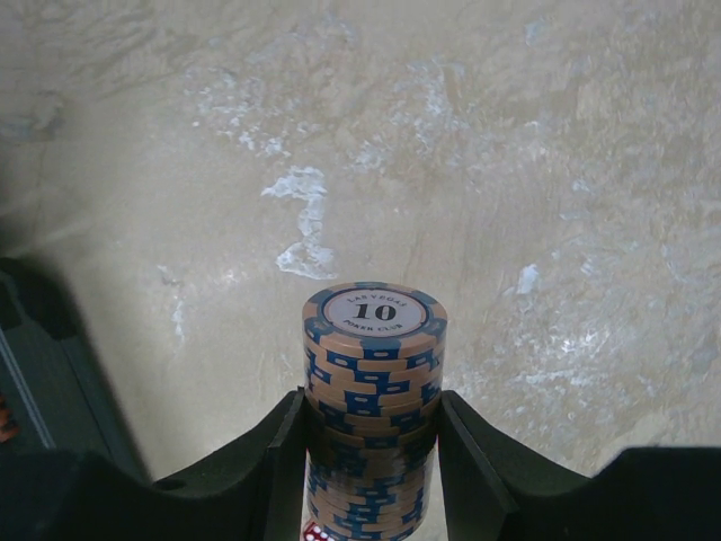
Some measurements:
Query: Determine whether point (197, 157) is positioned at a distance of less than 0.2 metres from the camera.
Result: no
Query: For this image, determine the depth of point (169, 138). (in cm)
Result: I'd estimate 25.9 centimetres.
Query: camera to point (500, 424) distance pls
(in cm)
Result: About 25.9 centimetres.
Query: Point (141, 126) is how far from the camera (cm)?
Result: 26.1 centimetres.
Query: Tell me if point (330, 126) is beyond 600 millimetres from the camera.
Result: no
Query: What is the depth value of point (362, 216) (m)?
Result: Around 0.252 metres.
